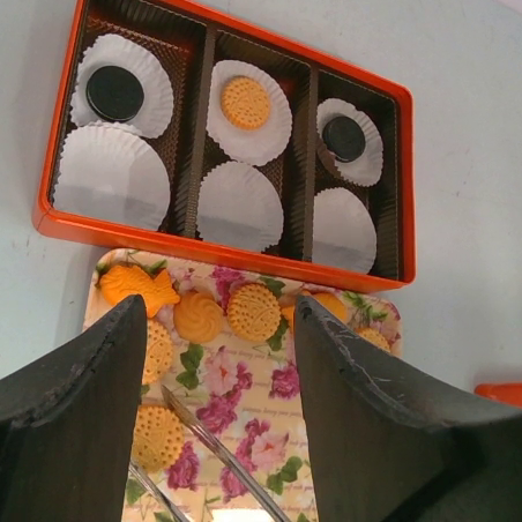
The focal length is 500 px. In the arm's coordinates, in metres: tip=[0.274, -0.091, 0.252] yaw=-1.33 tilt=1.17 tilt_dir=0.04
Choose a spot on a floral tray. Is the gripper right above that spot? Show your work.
Floral tray: at (233, 378)
Spot straight below the gripper: (80, 344)
Gap right in the image ≈ 0.123 m
Gap up in the image ≈ -0.025 m
Image right, in the arm's axes = (cos(yaw), sin(yaw)) = (cos(-1.33), sin(-1.33)) = (0.238, -0.971)
Image up, in the arm's axes = (-sin(yaw), cos(yaw)) = (0.971, 0.238)
Move = gap right · image right + gap up · image up = 0.123 · (0.238, -0.971) + (-0.025) · (0.971, 0.238) = (0.005, -0.125) m
New position = tip + move = (0.274, -0.091) + (0.005, -0.125) = (0.279, -0.216) m
Distance to move = √(0.005² + (-0.125)²) = 0.125 m
Lined up (within 0.02 m)? 0.125 ≥ 0.02, so no
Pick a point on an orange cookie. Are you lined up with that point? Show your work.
Orange cookie: at (125, 282)
Spot straight below the gripper: (80, 344)
Gap right in the image ≈ 0.026 m
Gap up in the image ≈ 0.045 m
Image right, in the arm's axes = (cos(yaw), sin(yaw)) = (cos(-1.33), sin(-1.33)) = (0.238, -0.971)
Image up, in the arm's axes = (-sin(yaw), cos(yaw)) = (0.971, 0.238)
Move = gap right · image right + gap up · image up = 0.026 · (0.238, -0.971) + 0.045 · (0.971, 0.238) = (0.050, -0.015) m
New position = tip + move = (0.274, -0.091) + (0.050, -0.015) = (0.324, -0.106) m
Distance to move = √(0.050² + (-0.015)²) = 0.052 m
Lined up (within 0.02 m)? 0.052 ≥ 0.02, so no
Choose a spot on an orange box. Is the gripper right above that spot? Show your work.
Orange box: at (335, 76)
Spot straight below the gripper: (80, 344)
Gap right in the image ≈ 0.210 m
Gap up in the image ≈ 0.248 m
Image right, in the arm's axes = (cos(yaw), sin(yaw)) = (cos(-1.33), sin(-1.33)) = (0.238, -0.971)
Image up, in the arm's axes = (-sin(yaw), cos(yaw)) = (0.971, 0.238)
Move = gap right · image right + gap up · image up = 0.210 · (0.238, -0.971) + 0.248 · (0.971, 0.238) = (0.291, -0.145) m
New position = tip + move = (0.274, -0.091) + (0.291, -0.145) = (0.565, -0.236) m
Distance to move = √(0.291² + (-0.145)²) = 0.325 m
Lined up (within 0.02 m)? 0.325 ≥ 0.02, so no
